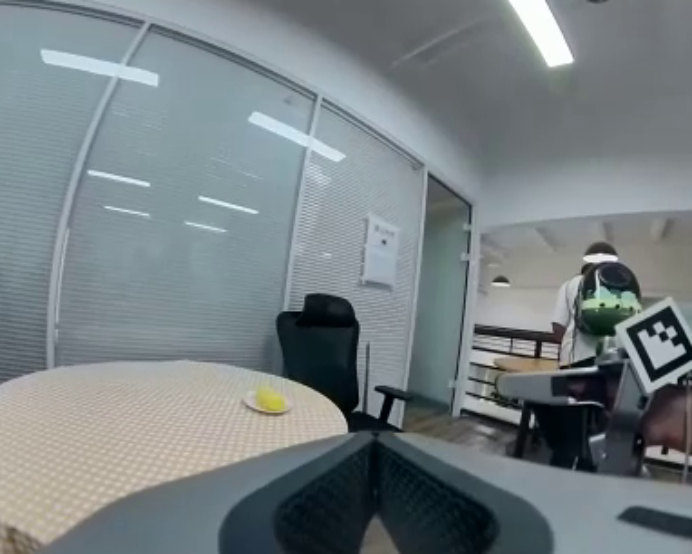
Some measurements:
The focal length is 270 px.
Which is the more distant of the spot at [522, 176] and the spot at [412, 134]?
Answer: The spot at [522, 176].
how far is it the spot at [522, 176] to the spot at [432, 239]
Answer: Approximately 1.20 metres.
Identify whichever of the spot at [464, 411] and the spot at [399, 230] lies farther from the camera.
Answer: The spot at [464, 411].
Please compute the straight-line distance between the spot at [399, 248] and the spot at [464, 411].
Answer: Approximately 2.00 metres.
How far off is the spot at [399, 248] from whoever took this picture?
Answer: Approximately 2.02 metres.
The spot at [116, 352] closer than the spot at [432, 239]? (Y/N)
Answer: Y.
